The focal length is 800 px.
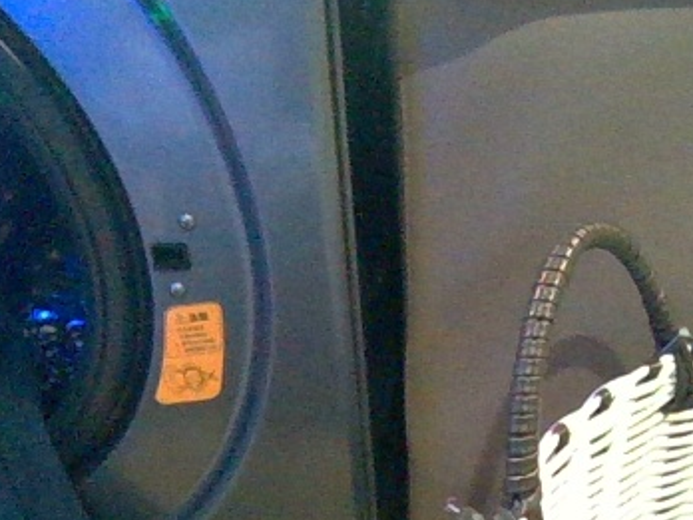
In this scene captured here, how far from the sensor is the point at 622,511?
38.8cm

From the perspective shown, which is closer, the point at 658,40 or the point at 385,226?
the point at 658,40

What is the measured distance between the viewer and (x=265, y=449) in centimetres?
46.8

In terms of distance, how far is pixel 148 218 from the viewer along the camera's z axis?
0.415m

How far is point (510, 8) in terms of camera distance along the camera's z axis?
14.46 inches

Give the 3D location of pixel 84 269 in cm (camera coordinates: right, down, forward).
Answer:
(-14.1, 0.6, 43.9)

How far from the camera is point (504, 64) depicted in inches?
14.84

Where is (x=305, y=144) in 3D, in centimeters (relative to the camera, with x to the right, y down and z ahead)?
(-1.9, -5.4, 38.6)

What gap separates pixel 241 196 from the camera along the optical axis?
1.322 feet

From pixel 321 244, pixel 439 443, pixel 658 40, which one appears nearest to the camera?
pixel 658 40

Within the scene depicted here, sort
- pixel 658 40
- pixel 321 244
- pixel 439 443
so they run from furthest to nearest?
pixel 439 443 → pixel 321 244 → pixel 658 40

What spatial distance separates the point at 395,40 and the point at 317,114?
0.051 m

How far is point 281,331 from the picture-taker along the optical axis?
1.426ft

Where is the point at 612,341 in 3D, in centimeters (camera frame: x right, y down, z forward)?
(14.9, 4.6, 43.4)

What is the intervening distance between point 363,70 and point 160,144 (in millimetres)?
104

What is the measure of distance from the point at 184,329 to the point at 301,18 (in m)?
0.179

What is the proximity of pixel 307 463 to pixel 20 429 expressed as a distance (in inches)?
6.74

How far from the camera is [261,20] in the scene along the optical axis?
0.362 meters

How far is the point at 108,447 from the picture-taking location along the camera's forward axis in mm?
487

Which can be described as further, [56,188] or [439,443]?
[439,443]

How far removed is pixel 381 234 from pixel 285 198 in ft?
0.217

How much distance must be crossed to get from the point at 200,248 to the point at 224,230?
0.056 feet

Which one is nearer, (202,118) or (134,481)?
(202,118)
